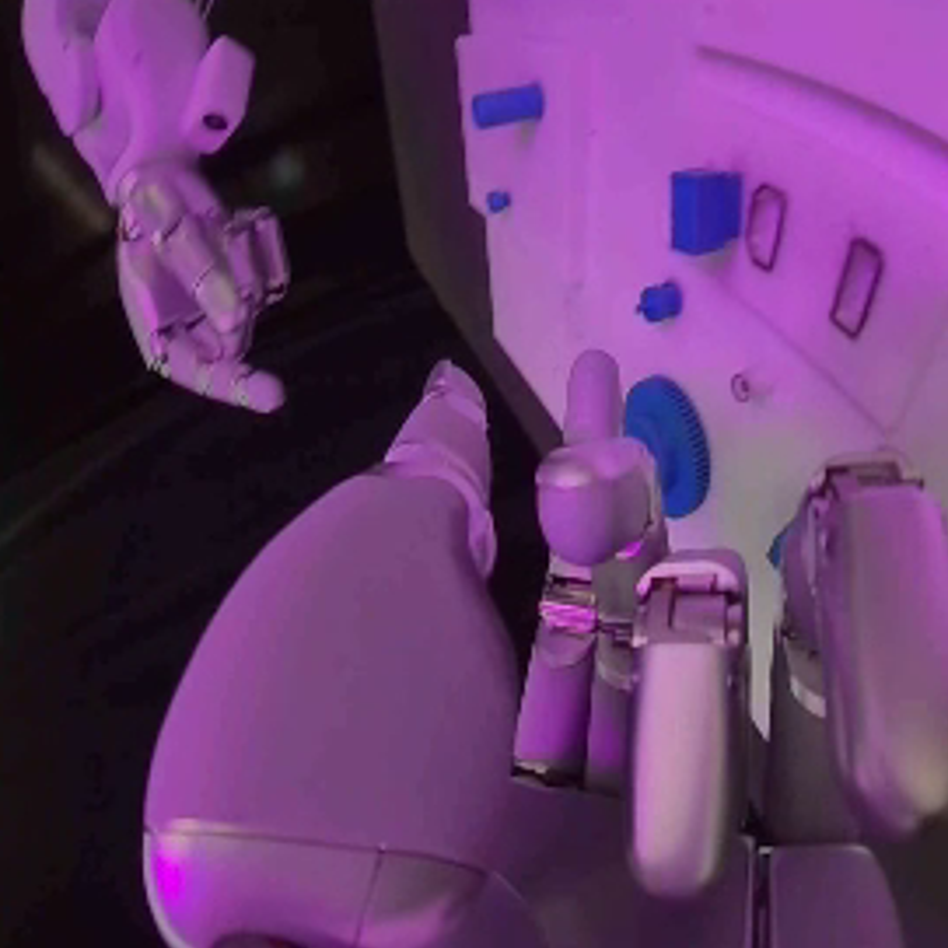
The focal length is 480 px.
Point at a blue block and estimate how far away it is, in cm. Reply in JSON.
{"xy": [704, 208], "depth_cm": 13.7}
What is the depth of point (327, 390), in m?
0.885
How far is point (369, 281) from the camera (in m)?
1.065
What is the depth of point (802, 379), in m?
0.150
